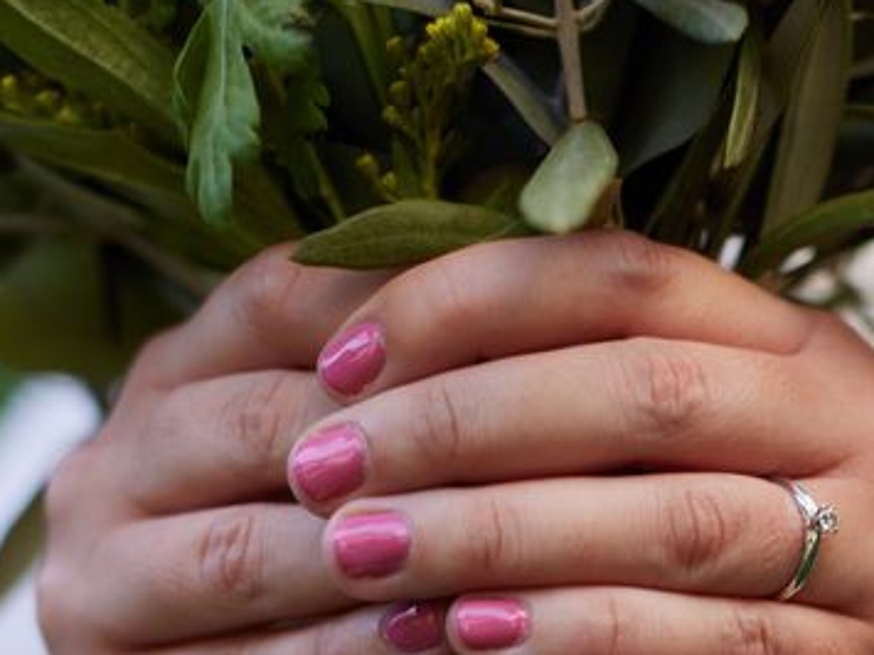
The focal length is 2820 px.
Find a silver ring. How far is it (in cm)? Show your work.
Pixel: (808, 533)
Edge pixels: (793, 597), (811, 493)
Size in the image = sqrt((811 - 793)**2 + (597 - 493)**2) = 106 px
True size ~ 1.8 cm
Distance from the camera = focal length * true size / size in the image = 2820 * 1.8 / 106 = 47.9 cm
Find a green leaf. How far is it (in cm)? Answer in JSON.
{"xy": [40, 16], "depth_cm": 46.2}
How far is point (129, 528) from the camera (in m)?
0.513
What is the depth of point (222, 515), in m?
0.498
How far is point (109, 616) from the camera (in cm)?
51.6
